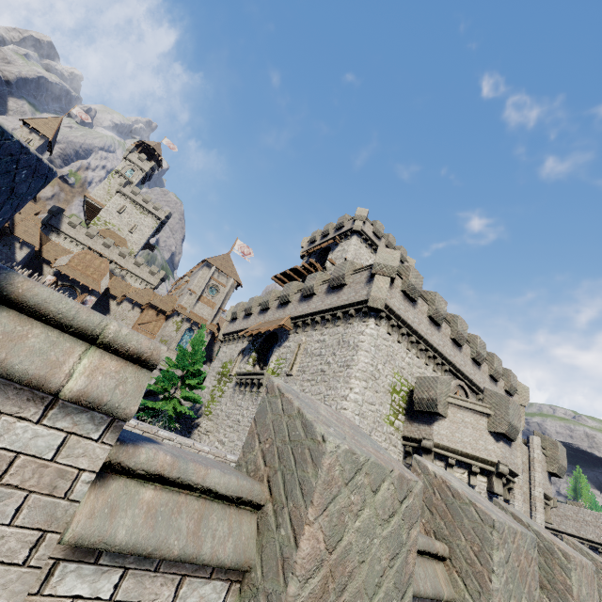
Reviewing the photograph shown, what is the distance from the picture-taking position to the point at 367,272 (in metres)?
18.4

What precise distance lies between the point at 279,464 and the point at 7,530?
5.51 ft

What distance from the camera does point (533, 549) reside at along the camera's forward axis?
13.5 ft

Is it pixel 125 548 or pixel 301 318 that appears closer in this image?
pixel 125 548

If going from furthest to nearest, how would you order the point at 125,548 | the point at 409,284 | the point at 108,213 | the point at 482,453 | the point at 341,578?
1. the point at 108,213
2. the point at 409,284
3. the point at 482,453
4. the point at 341,578
5. the point at 125,548

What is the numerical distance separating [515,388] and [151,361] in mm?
30656

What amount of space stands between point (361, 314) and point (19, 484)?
1646 cm

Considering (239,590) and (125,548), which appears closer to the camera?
(125,548)

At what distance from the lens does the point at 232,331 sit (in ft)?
97.7

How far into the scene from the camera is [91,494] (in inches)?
69.9

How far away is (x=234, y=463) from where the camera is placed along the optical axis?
6328mm

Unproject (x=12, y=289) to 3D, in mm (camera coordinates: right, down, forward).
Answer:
(-1632, -67, 1704)

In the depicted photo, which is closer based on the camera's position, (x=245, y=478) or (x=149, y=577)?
(x=149, y=577)

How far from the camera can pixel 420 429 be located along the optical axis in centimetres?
1559

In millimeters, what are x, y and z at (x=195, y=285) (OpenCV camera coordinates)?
(-15656, -2296, 44531)

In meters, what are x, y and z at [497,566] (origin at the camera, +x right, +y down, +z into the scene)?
(2.25, 3.05, 3.46)

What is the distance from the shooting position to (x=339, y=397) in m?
15.1

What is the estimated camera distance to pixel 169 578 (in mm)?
1925

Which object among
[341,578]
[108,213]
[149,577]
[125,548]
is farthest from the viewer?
[108,213]

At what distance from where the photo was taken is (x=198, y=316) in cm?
4372

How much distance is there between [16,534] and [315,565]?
5.62 ft

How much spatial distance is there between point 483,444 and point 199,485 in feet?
54.9

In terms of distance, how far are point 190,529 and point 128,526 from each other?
411mm
